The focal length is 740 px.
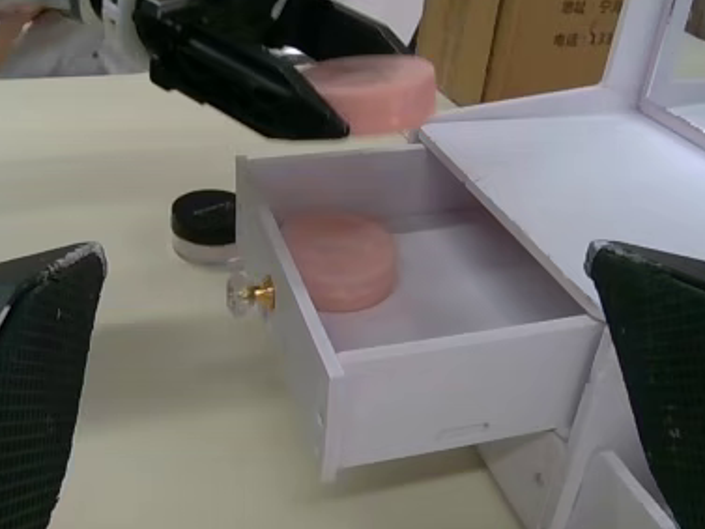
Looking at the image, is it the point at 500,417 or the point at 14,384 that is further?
the point at 500,417

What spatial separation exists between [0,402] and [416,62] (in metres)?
0.253

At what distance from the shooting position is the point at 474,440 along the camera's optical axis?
0.258 m

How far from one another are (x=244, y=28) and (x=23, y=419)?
246mm

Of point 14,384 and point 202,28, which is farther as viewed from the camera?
point 202,28

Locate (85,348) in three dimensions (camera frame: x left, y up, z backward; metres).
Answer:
(0.033, -0.010, -0.090)

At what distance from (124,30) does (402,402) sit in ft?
0.578

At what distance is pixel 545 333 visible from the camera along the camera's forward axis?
24.4cm

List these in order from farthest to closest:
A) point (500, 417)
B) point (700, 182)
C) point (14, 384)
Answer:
1. point (700, 182)
2. point (500, 417)
3. point (14, 384)

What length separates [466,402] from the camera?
24.7 cm

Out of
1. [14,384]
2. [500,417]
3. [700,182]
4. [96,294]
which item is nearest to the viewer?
[14,384]

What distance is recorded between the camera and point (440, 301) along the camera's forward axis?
0.315 m

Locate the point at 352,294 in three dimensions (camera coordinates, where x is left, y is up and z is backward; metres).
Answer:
(0.000, -0.011, -0.296)

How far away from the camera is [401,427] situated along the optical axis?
24.2 cm

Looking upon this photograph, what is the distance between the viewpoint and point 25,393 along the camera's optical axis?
0.241ft

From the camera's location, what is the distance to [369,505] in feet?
1.025

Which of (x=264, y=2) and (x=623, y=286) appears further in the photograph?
(x=264, y=2)

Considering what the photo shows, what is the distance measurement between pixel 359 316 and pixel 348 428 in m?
0.072

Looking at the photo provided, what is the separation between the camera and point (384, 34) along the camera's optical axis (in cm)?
31.2

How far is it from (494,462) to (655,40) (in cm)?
22.1

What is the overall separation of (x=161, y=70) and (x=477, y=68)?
1.440 ft

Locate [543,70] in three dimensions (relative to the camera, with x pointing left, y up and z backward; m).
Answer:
(-0.170, 0.175, -0.662)

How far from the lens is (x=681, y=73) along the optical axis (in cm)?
38.0
